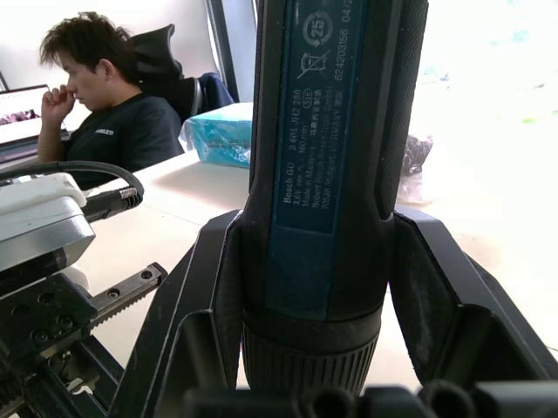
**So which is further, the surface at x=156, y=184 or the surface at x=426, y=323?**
surface at x=156, y=184

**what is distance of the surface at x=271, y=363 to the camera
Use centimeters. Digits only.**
8.3

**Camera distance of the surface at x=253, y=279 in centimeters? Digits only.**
8.0

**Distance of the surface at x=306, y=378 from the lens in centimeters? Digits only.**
8.2

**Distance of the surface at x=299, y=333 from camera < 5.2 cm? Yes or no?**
no

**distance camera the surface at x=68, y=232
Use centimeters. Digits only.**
11.0

